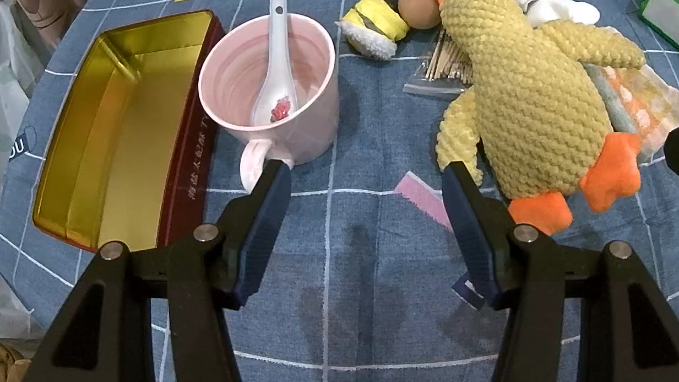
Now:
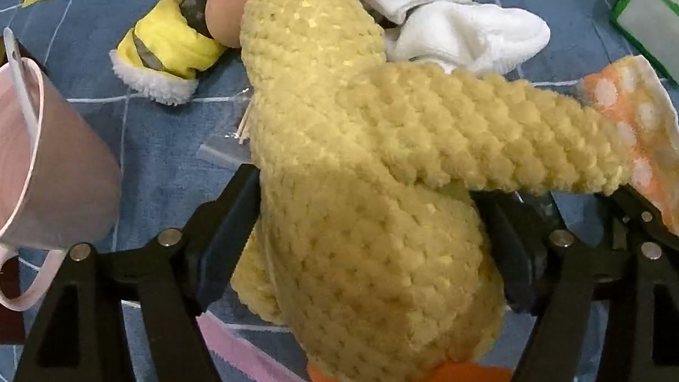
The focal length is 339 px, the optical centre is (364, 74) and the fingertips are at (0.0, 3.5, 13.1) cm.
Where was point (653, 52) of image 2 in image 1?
[669, 34]
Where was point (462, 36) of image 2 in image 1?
[559, 13]
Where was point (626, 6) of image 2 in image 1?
[647, 4]
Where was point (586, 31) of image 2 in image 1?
[622, 22]
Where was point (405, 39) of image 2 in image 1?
[531, 16]
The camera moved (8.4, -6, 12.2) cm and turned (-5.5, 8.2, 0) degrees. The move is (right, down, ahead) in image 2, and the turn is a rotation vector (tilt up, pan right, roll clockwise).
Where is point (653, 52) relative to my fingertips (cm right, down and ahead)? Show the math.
In image 1: (669, 34)
Lens distortion: too large to triangulate
Depth by eye ≈ 20.3 cm
Right of the camera ≈ 23.9 cm
Down from the camera ≈ -1.9 cm
Offset = (right, down, depth) - fingertips = (23.9, -1.9, 20.3) - (0.0, 3.5, 13.1) = (23.9, -5.4, 7.2) cm
Would closing now pinch that exact spot? no
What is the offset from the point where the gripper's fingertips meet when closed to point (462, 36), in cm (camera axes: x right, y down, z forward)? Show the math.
In image 1: (559, 13)
Lens distortion: too large to triangulate
Depth by eye ≈ 13.6 cm
Right of the camera ≈ 4.1 cm
Down from the camera ≈ -1.6 cm
Offset = (right, down, depth) - fingertips = (4.1, -1.6, 13.6) - (0.0, 3.5, 13.1) = (4.1, -5.1, 0.5) cm
Would closing now pinch that exact spot? no
